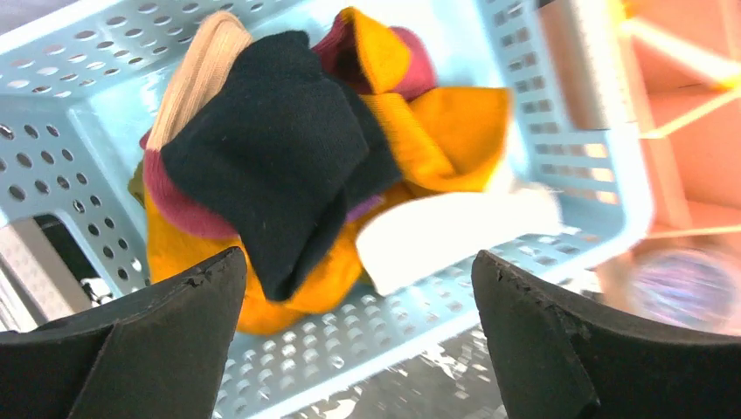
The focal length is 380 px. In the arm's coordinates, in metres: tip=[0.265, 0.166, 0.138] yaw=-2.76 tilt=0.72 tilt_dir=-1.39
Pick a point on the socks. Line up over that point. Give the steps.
Socks: at (271, 148)
Going straight down, the gripper lands at: (344, 234)
Gap right in the picture ≈ -0.034 m
Gap up in the picture ≈ 0.043 m
Picture right, in the arm's axes = (cos(yaw), sin(yaw)) = (cos(-2.76), sin(-2.76)) = (-0.928, -0.372)
Picture up, in the arm's axes = (-sin(yaw), cos(yaw)) = (0.372, -0.928)
Move = gap right × picture right + gap up × picture up = -0.034 × (-0.928, -0.372) + 0.043 × (0.372, -0.928) = (0.048, -0.027) m
Target = tip + move = (0.265, 0.166) + (0.048, -0.027) = (0.313, 0.139) m
Distance to move = √(0.048² + (-0.027)²) = 0.055 m
Lined up already (within 0.02 m)? 0.055 ≥ 0.02, so no
